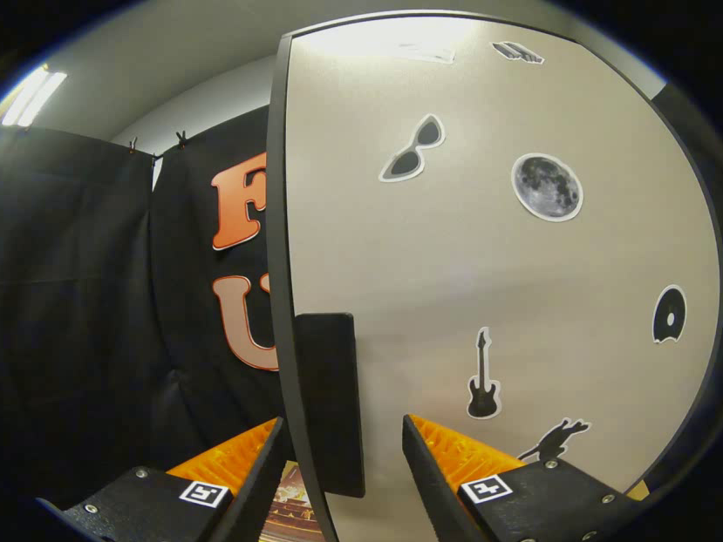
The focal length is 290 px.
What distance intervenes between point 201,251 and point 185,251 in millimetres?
53

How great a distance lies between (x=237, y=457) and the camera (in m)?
0.080

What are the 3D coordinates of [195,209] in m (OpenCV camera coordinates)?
(-0.413, -0.186, 0.604)

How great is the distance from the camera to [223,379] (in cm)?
66.6

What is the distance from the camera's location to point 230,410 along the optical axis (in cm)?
68.7

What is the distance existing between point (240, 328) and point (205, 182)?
434mm

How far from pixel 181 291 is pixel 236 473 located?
711 mm

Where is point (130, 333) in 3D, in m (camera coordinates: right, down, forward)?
(-0.711, 0.203, 0.626)

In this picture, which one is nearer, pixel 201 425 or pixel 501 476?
pixel 501 476

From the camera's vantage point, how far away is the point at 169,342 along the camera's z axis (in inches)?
26.06

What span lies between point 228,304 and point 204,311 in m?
0.089

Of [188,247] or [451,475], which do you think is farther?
[188,247]

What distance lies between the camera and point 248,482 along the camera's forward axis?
0.064m

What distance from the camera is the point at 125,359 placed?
60.1 centimetres

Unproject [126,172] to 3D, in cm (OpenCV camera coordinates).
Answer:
(-71.8, -37.4, 59.1)

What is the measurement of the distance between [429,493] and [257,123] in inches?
30.91

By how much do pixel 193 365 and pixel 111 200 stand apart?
0.645 meters

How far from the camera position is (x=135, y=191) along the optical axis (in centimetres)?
60.7

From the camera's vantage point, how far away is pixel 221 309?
0.627 metres

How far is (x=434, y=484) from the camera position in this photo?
0.070 meters

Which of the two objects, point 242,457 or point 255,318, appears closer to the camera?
point 242,457
